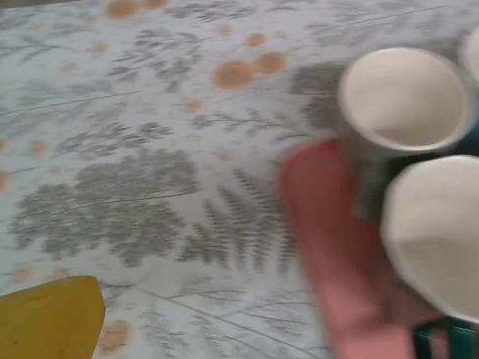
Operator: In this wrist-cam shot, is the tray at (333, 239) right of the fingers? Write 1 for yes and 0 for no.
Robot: 1
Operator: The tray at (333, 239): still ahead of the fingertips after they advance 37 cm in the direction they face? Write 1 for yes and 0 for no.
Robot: 0
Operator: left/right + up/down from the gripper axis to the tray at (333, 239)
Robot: right: 3.4 cm, down: 11.7 cm
